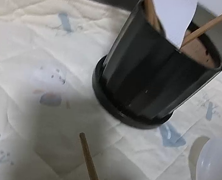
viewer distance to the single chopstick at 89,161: 15.8 cm
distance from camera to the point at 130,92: 18.8 cm
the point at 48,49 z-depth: 23.6 cm
